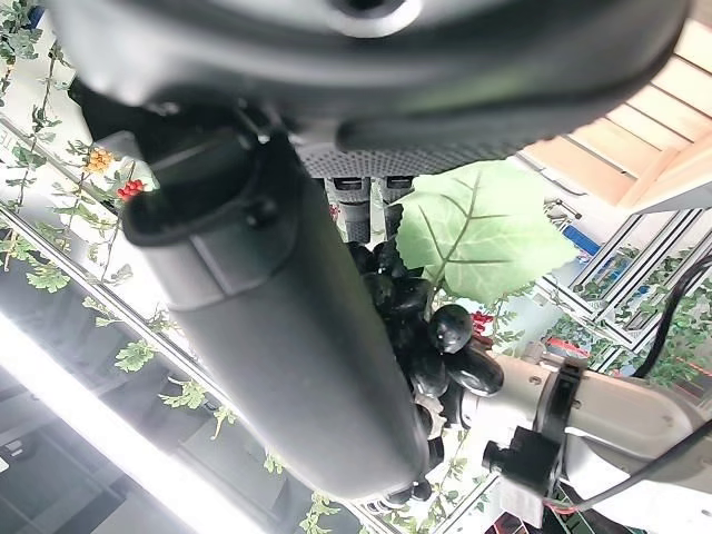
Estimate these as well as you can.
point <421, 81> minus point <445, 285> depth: -128 mm
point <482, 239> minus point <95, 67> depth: 117 mm
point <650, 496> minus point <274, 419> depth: 103 mm
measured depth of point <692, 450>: 170 mm
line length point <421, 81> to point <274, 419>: 73 mm
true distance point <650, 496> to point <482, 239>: 171 mm
